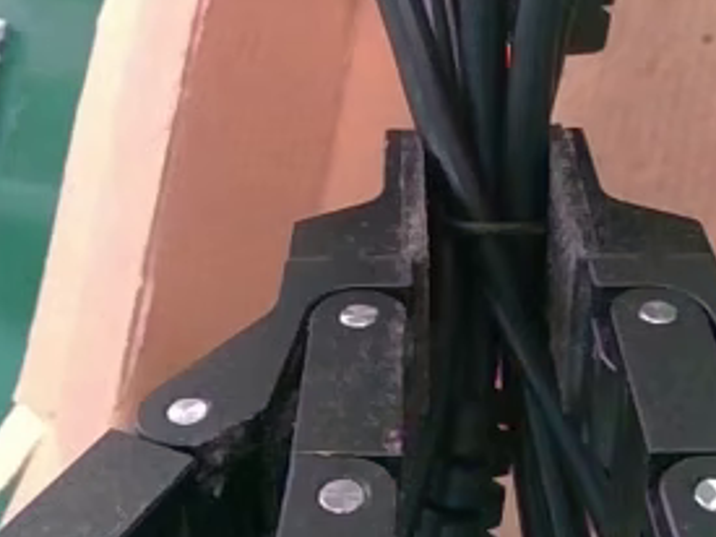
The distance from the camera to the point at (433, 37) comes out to 5.7 in.
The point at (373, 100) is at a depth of 11.6 in.
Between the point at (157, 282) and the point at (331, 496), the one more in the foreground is the point at (331, 496).
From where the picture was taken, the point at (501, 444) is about 6.2 in away.
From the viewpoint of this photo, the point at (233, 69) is 10.7 in away.
